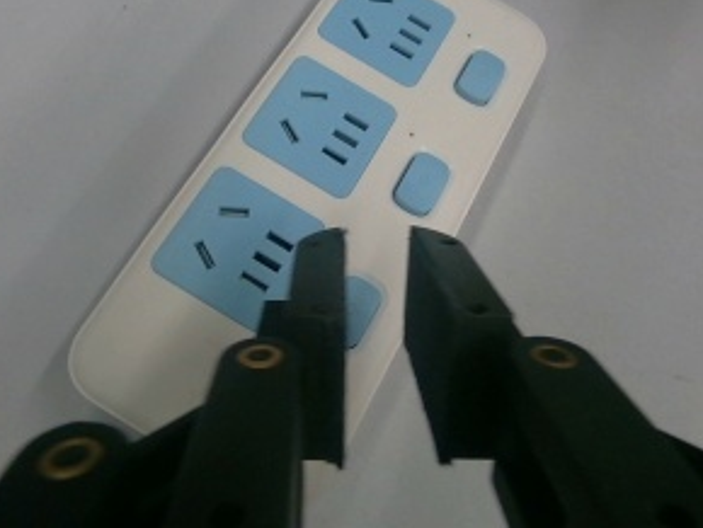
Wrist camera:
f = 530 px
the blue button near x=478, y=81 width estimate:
1.2 centimetres.
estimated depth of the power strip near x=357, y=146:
15.0 centimetres.
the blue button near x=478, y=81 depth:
16.0 centimetres.
